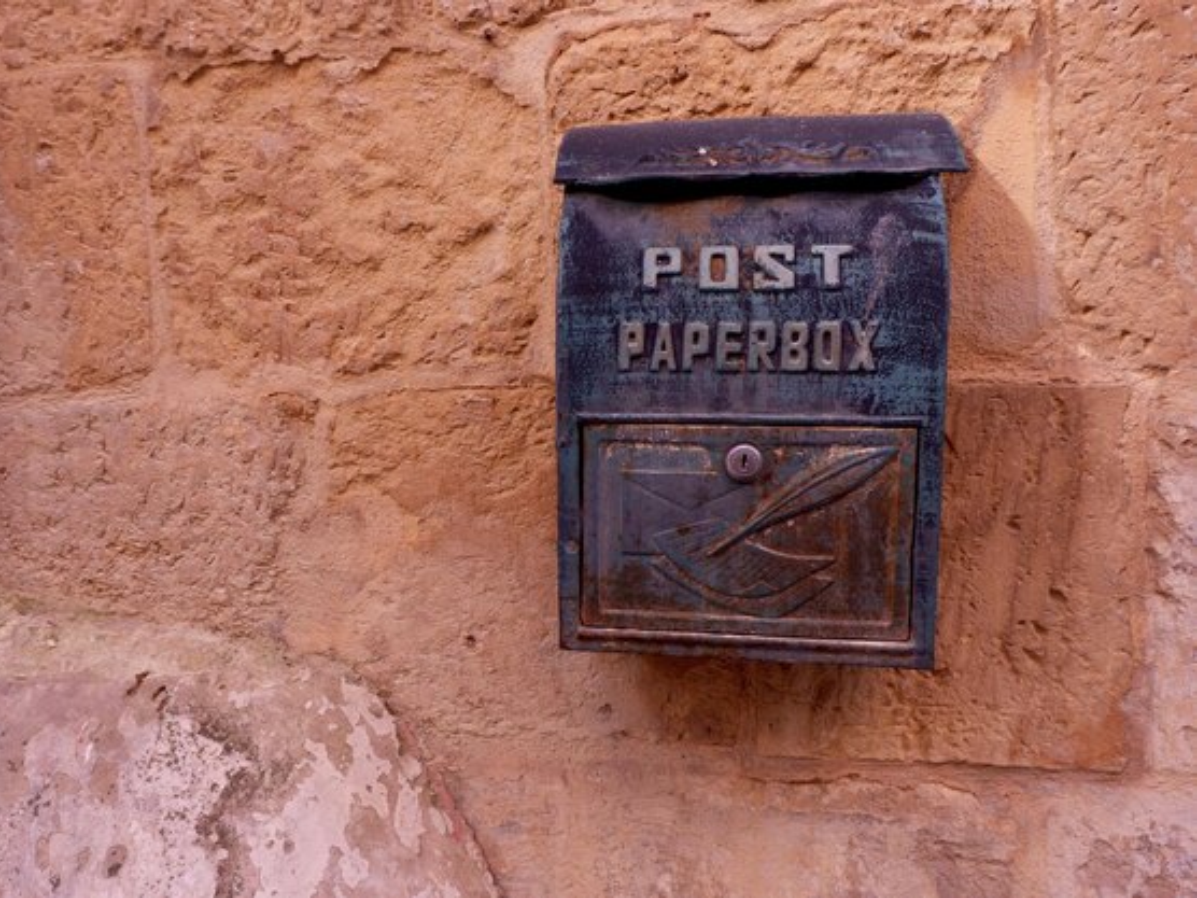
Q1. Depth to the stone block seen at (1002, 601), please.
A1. 99.9 cm

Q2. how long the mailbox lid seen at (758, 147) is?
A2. 25.6 cm

